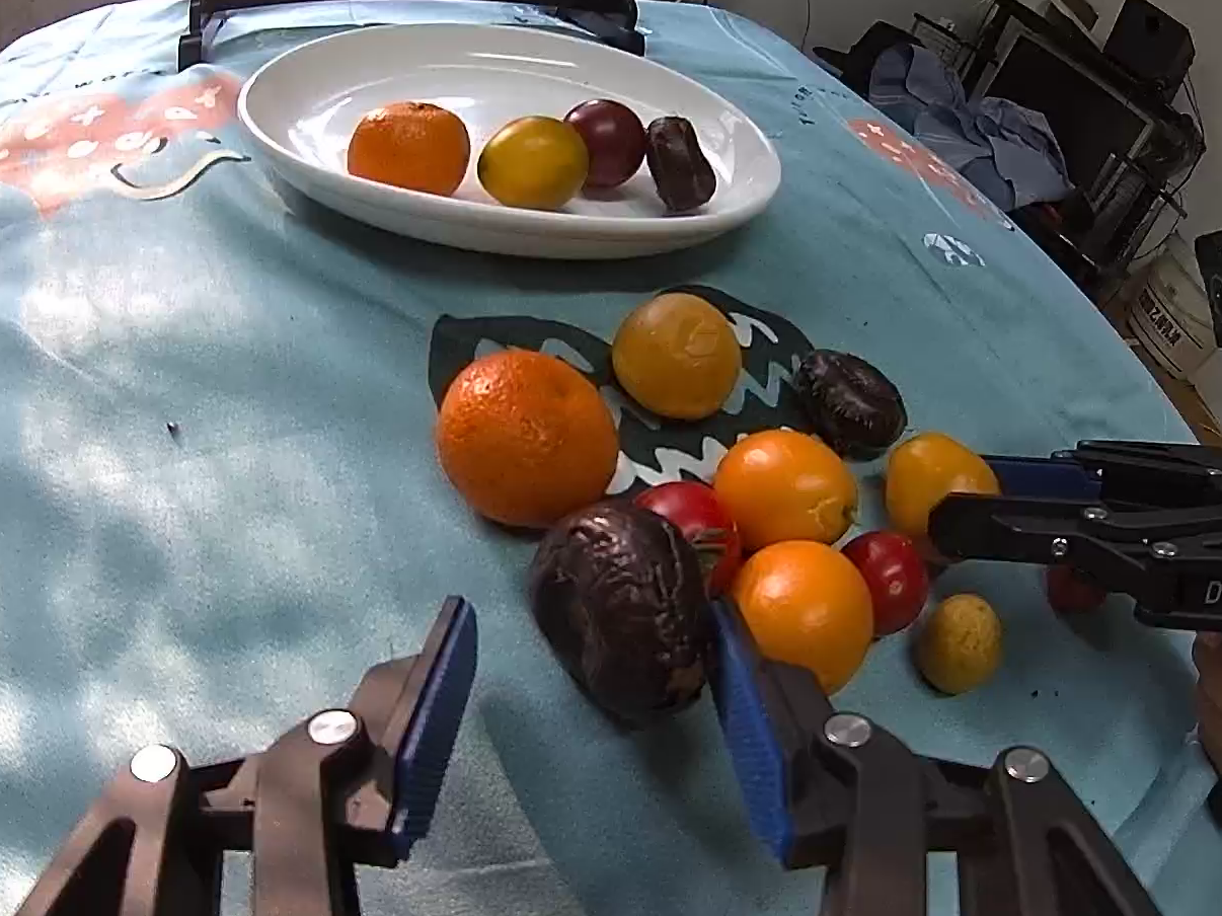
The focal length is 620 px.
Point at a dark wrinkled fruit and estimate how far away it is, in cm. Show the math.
Position in the image: (621, 610)
Opposite edges: (574, 511), (678, 708)
Size in the image = √((678 − 574)² + (708 − 511)²) = 223 px
Actual size ≈ 4.2 cm
Distance from the camera = focal length × actual size ÷ size in the image = 620 × 4.2 ÷ 223 = 11.7 cm
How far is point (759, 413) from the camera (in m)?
0.207
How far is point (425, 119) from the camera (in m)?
0.193
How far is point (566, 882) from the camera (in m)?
0.105
